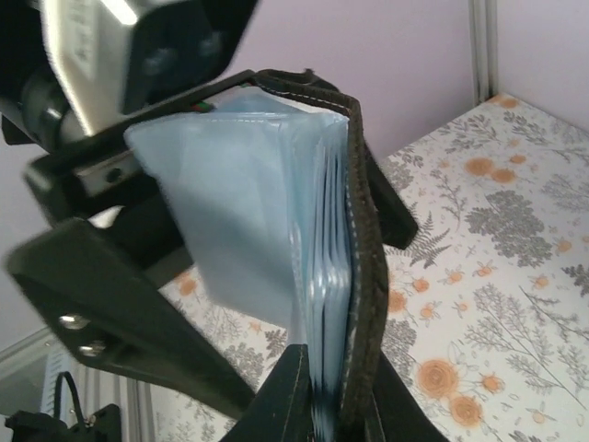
In three-dimensional space, how far apart are the surface at (117,51) and the card holder at pixel (363,239) in cm? Number only.
8.7
What's nearer the camera in this picture, the card holder at pixel (363,239) or the surface at (31,30)?
card holder at pixel (363,239)
how far is it the surface at (31,30) to the surface at (408,405)
(Unit: cm) Number only.
21.2
Straight-line distance, the surface at (98,250) to the surface at (70,169) in cm? Number only.
3.3
Tell me whether the surface at (98,250) is closer to the camera than the surface at (468,400).
Yes
I want to know how far the surface at (436,188) is from the camera. (Unit: cm) Number only.
57.4
